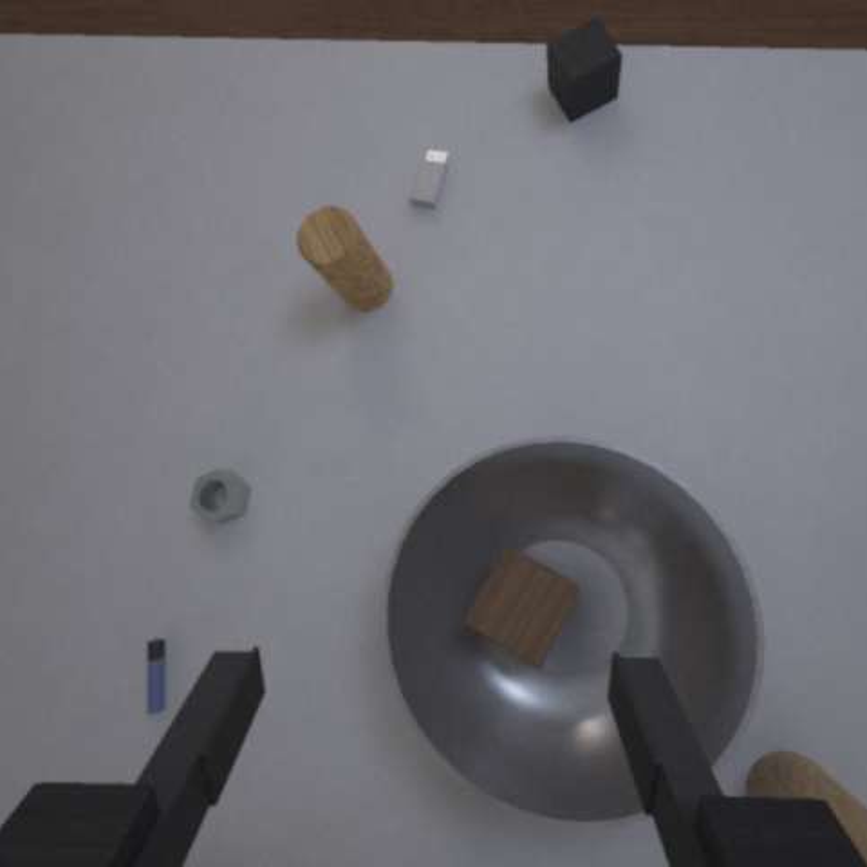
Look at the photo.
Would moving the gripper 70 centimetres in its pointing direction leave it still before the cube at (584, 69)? No
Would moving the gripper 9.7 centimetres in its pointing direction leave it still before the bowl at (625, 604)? Yes
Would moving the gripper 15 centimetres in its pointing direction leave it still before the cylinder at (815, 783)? No
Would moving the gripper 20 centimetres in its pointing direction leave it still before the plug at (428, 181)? Yes
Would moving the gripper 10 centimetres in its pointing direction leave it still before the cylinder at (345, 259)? Yes
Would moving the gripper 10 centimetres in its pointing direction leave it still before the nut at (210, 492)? Yes
